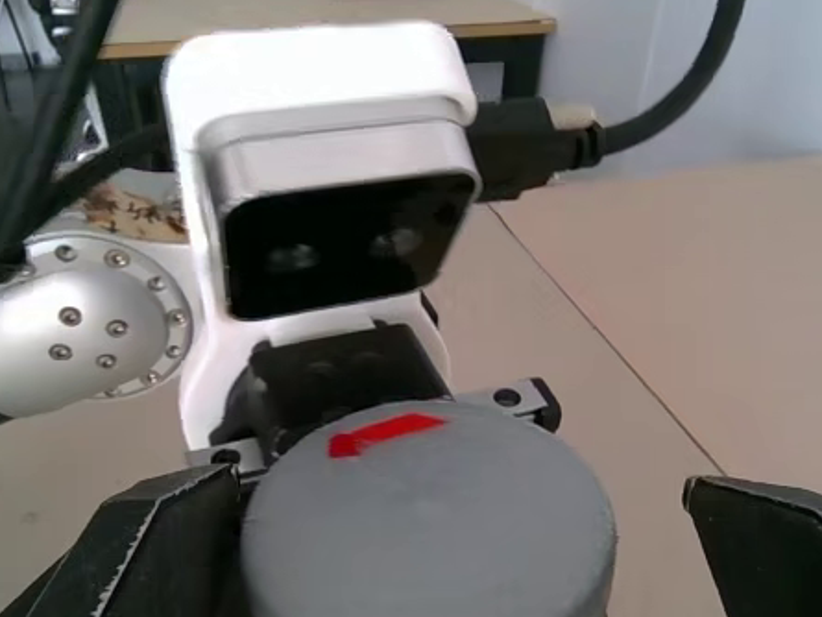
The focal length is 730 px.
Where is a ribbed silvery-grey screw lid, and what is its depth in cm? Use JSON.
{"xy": [427, 566], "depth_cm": 8.4}
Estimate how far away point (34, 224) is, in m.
0.14
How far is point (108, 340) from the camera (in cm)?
21.0
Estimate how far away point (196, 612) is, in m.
0.08
